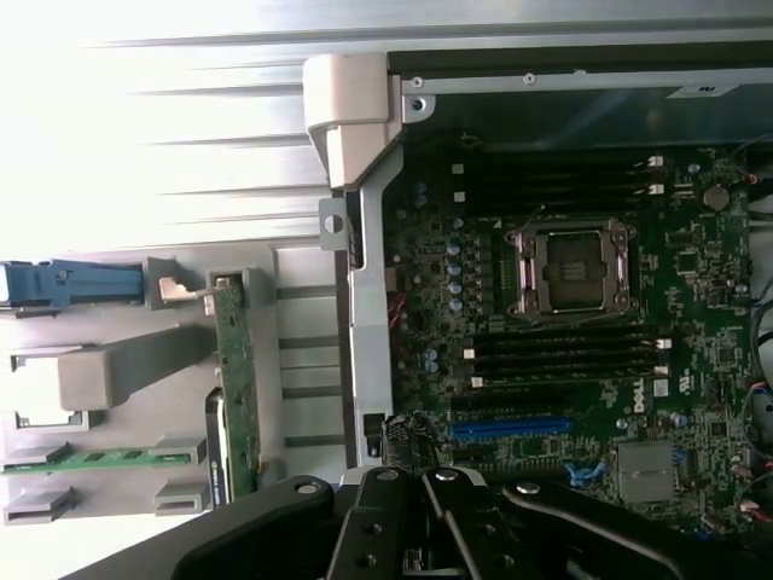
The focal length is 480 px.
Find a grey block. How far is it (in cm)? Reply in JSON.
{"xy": [100, 377], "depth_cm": 23.0}
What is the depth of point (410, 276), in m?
0.358
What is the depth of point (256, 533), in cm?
8.7
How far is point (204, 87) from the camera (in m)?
0.369
